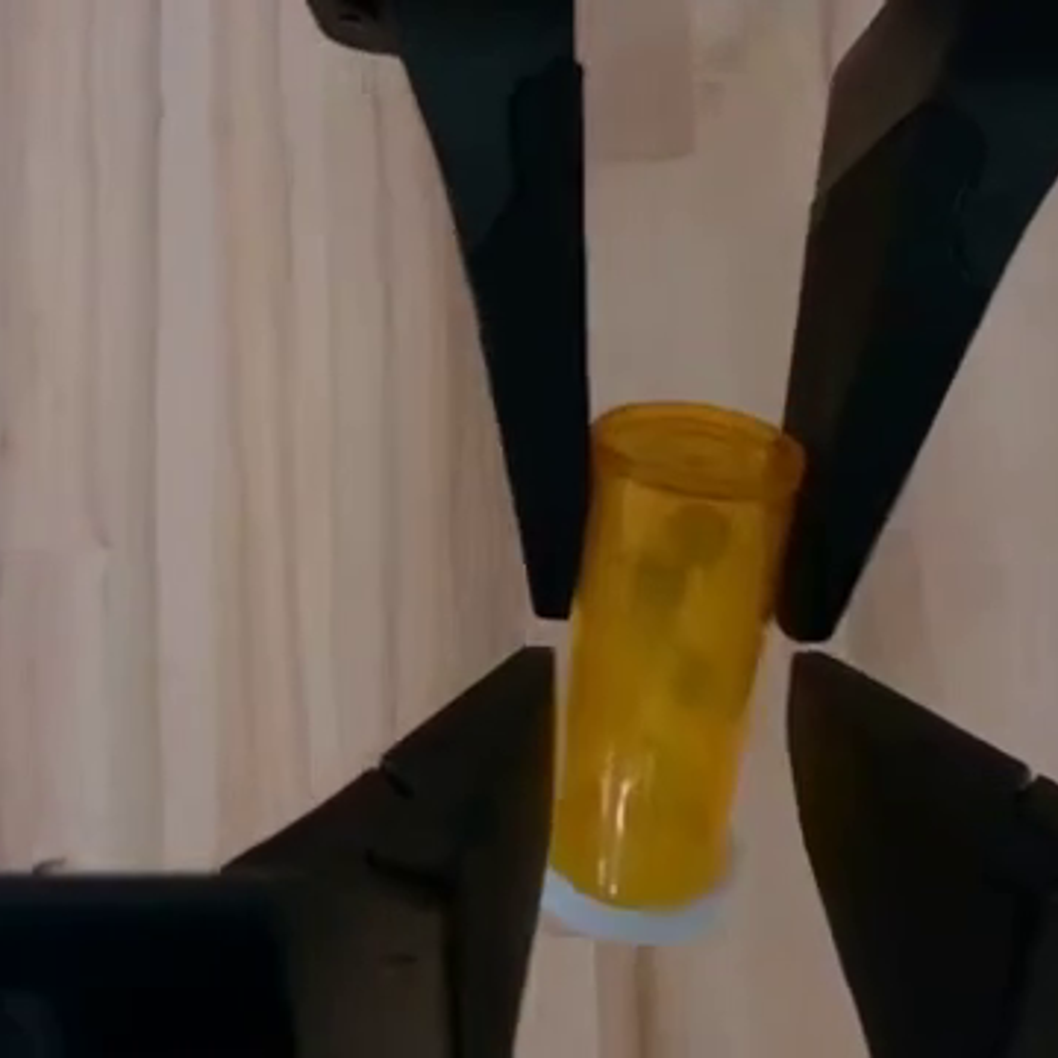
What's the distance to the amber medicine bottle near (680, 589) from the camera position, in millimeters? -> 97 millimeters.
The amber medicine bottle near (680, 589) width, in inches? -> 0.8 inches.
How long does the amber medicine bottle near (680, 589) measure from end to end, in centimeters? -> 6.0 centimeters.
